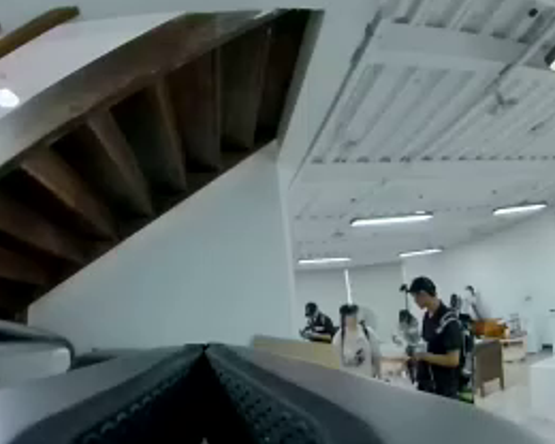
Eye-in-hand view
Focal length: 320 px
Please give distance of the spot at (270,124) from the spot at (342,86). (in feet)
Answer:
2.4 feet
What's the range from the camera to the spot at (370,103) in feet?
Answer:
7.2 feet
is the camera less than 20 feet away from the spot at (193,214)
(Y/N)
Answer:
Y
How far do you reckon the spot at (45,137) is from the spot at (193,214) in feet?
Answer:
4.3 feet
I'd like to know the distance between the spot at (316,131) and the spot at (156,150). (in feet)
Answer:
3.5 feet
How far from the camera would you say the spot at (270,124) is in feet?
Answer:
7.3 feet
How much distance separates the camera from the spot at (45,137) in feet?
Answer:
2.6 feet
